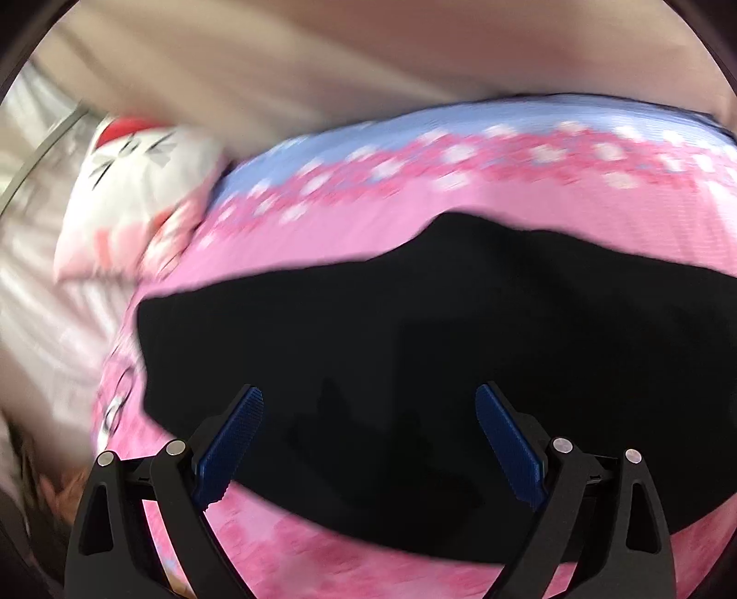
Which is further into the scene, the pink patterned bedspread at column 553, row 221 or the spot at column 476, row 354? Probably the pink patterned bedspread at column 553, row 221.
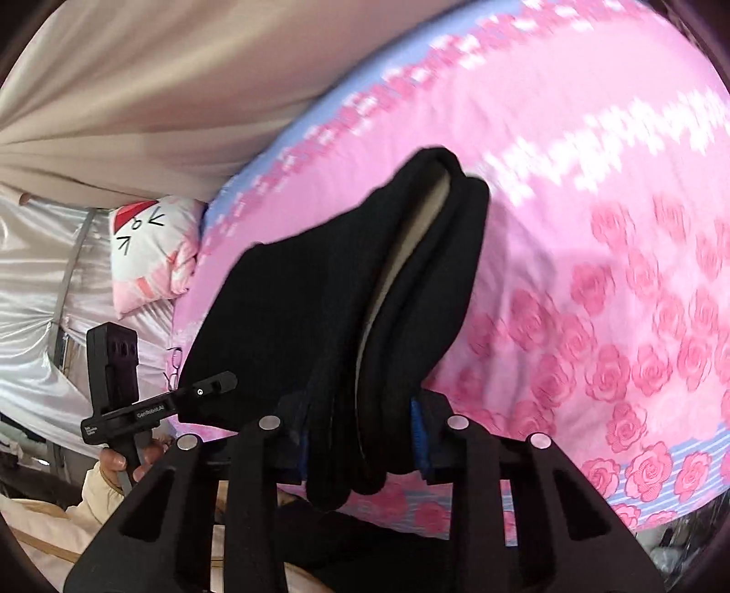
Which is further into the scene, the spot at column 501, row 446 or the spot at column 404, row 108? Probably the spot at column 404, row 108.
